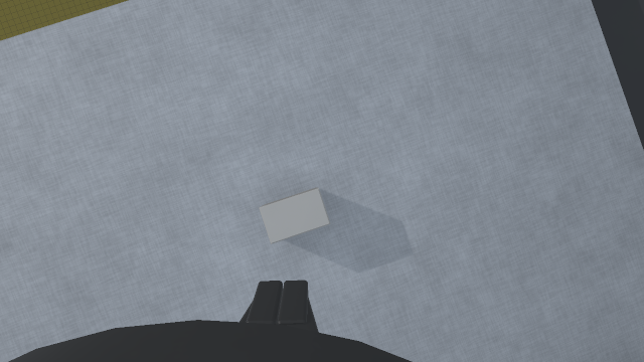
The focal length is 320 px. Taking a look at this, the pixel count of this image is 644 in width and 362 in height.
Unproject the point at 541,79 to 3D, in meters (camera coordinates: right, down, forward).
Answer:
(0.235, -0.108, 0.343)

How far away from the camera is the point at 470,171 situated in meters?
0.34

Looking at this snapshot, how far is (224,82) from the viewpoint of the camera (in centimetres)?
31.8

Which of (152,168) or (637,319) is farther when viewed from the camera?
(637,319)

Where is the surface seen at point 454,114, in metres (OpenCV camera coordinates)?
(0.139, -0.070, 0.336)

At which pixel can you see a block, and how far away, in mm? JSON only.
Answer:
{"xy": [294, 215], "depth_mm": 281}

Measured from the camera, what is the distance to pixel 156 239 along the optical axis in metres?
0.31

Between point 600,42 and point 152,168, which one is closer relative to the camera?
point 152,168

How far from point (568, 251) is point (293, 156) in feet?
1.02

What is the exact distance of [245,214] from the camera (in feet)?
1.05

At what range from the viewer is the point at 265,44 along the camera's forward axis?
1.055 feet

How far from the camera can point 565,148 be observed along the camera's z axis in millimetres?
344

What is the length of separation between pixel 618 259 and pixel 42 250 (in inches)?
23.21

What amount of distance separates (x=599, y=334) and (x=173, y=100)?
20.04 inches

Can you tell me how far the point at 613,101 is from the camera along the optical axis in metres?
0.35

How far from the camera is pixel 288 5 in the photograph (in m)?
0.32

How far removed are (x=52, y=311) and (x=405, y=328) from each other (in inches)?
13.55
